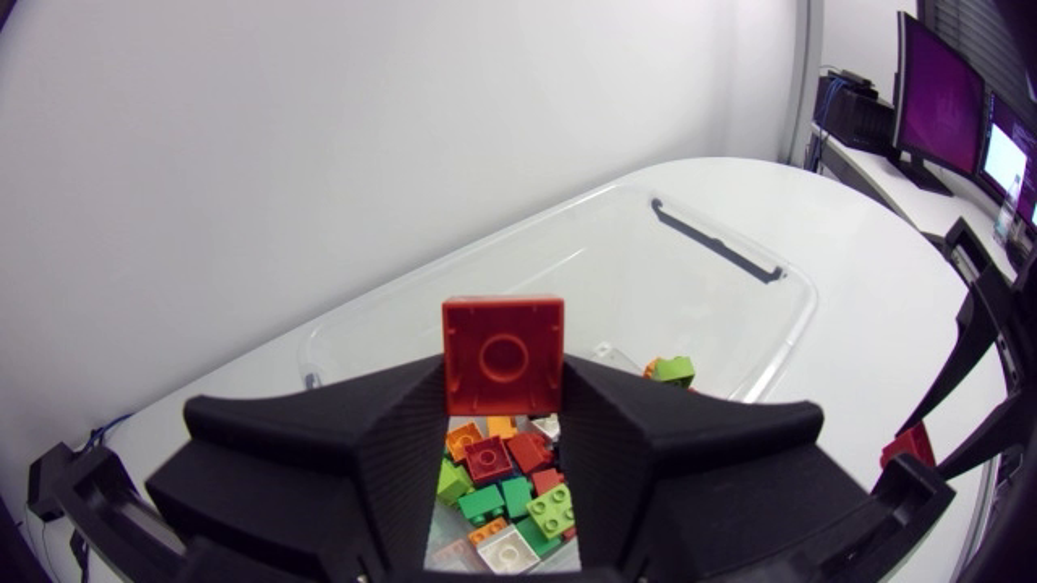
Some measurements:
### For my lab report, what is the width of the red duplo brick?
Approximately 3.2 cm.

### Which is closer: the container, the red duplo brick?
The red duplo brick.

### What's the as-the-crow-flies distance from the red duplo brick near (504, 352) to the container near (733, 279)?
Approximately 21.6 cm.

